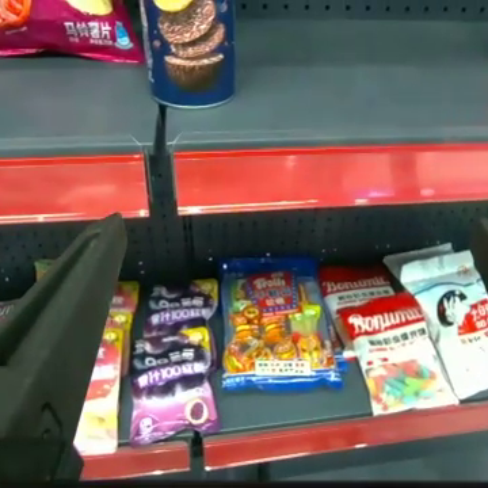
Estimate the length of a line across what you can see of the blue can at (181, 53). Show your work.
Physical size ~ 6.1 cm
Endpoints: (146, 54), (233, 52)
Apparent size = sqrt((233 - 146)**2 + (54 - 52)**2) = 87 px
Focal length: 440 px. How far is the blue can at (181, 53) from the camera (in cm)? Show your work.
Distance from the camera = focal length * physical size / apparent size = 440 * 6.1 / 87 = 30.9 cm
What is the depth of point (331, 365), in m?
0.61
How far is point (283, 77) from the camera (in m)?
0.38
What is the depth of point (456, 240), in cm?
82.2
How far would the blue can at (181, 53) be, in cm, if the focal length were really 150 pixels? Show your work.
Distance from the camera = focal length * physical size / apparent size = 150 * 6.1 / 87 = 10.5 cm
